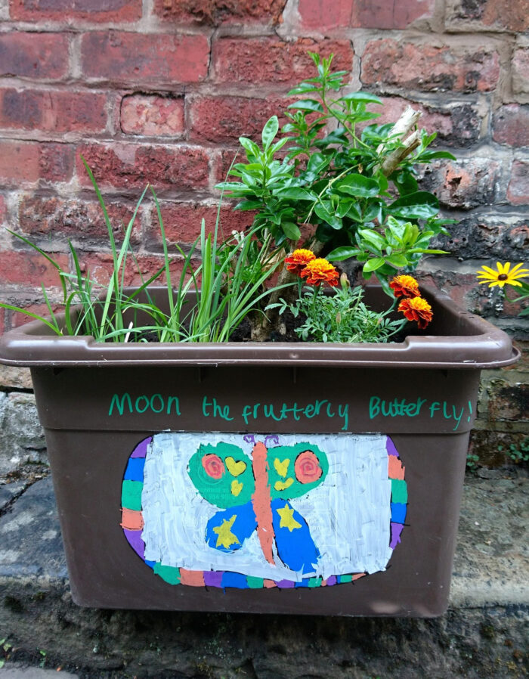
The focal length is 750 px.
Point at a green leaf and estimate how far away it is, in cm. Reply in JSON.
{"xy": [416, 206], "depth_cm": 105.3}
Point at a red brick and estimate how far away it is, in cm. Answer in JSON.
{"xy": [274, 60], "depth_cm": 122.6}
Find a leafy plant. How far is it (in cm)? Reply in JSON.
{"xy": [340, 179], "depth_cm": 104.6}
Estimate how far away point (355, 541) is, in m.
0.949
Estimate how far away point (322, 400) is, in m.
0.915
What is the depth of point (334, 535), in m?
0.948
